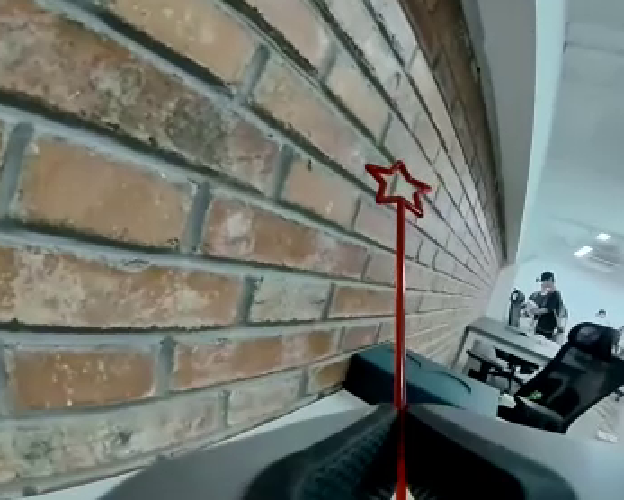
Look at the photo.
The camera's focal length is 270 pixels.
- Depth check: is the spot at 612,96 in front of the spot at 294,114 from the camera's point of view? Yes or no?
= no
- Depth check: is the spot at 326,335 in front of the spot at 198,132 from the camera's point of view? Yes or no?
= no
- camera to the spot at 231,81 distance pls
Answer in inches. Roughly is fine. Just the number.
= 7
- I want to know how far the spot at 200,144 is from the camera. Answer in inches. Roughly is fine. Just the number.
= 7
